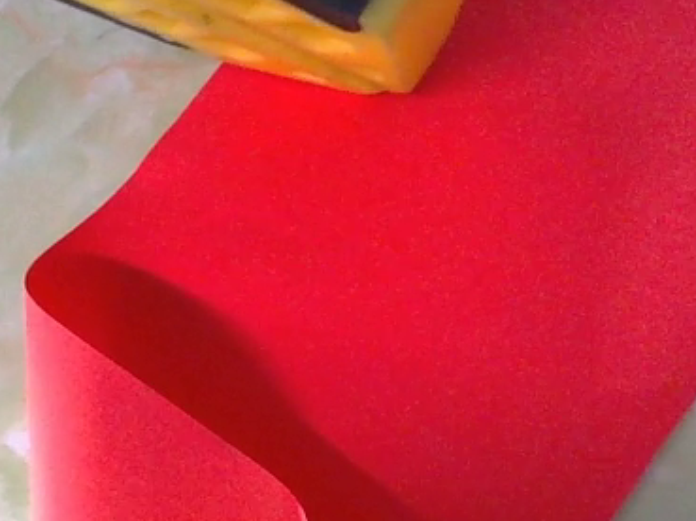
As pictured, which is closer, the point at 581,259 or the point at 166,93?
the point at 581,259

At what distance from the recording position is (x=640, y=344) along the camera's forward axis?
10.6 cm

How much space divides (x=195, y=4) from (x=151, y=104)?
50mm

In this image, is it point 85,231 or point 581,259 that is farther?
point 85,231

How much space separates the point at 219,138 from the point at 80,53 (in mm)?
41

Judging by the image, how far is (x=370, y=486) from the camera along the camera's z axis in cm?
10.7

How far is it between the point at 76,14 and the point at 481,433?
11.8 centimetres

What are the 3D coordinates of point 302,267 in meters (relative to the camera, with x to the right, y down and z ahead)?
(-0.008, 0.001, 0.121)

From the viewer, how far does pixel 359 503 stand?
0.106 metres

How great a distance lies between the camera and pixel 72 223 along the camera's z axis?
137 mm

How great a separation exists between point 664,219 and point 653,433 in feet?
0.102

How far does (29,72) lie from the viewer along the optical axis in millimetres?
151

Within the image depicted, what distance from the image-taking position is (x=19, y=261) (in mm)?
136

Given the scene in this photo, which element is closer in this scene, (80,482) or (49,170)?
(80,482)

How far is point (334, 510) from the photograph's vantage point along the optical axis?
10.6 centimetres

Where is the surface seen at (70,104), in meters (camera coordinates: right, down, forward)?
(-0.056, -0.031, 0.146)

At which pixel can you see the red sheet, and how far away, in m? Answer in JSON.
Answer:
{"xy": [538, 259], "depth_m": 0.113}

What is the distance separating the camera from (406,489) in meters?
0.105
